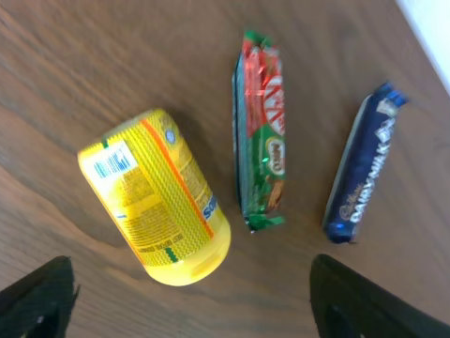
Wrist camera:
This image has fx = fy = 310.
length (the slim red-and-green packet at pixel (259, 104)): 13.9 centimeters
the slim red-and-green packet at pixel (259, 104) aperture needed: 3.7 centimeters
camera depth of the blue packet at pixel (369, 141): 26.4 centimeters
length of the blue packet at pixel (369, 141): 14.8 centimeters
